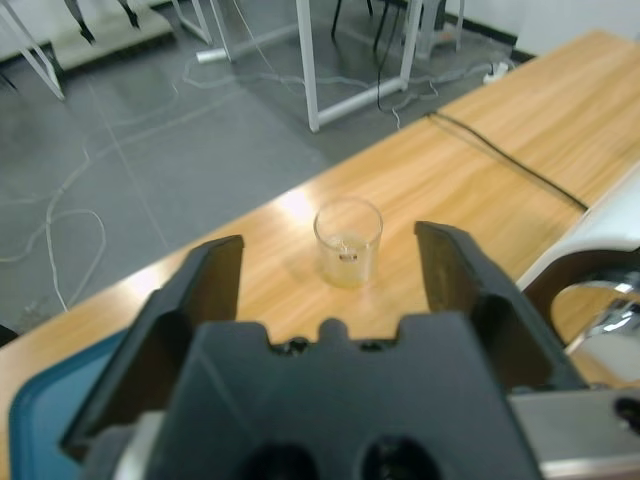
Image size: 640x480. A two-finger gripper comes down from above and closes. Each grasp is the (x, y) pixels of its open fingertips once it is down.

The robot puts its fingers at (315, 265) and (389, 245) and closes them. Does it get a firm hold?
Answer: Yes

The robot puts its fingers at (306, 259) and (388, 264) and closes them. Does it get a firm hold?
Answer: Yes

